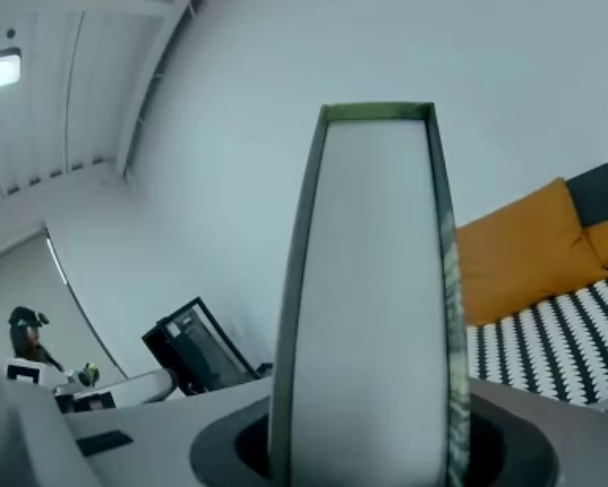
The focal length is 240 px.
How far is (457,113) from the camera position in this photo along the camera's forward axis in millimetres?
731

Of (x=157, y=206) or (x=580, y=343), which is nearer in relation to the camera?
(x=580, y=343)

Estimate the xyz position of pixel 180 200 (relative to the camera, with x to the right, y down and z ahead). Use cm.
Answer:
(-108.2, -37.4, 208.3)

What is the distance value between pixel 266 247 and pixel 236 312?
3.027 ft

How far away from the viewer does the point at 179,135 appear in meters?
1.82

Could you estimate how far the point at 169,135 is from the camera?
74.82 inches

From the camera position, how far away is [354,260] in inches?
3.37

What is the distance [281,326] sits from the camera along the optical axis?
79 mm

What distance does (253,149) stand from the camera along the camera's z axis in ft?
4.58

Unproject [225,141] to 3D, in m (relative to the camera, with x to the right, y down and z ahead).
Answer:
(-0.527, -0.647, 1.522)

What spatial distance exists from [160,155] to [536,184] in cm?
268.8

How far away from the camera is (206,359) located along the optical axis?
5.798ft

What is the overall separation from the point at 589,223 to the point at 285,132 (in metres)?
1.42

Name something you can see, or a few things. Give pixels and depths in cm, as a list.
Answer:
- book (370, 324): 7.5 cm

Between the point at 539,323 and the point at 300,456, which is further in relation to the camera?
the point at 539,323

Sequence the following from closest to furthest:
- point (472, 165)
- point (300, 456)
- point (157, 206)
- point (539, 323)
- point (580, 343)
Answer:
point (300, 456)
point (580, 343)
point (539, 323)
point (472, 165)
point (157, 206)

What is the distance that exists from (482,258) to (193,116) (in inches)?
77.97

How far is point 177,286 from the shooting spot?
247.0 centimetres
